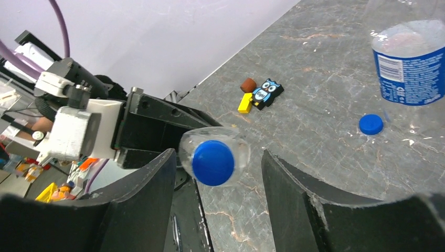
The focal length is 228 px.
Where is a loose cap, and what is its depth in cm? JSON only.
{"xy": [371, 124], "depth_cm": 32.8}
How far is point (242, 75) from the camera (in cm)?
61.8
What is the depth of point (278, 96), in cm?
49.1
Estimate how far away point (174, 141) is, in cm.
27.2
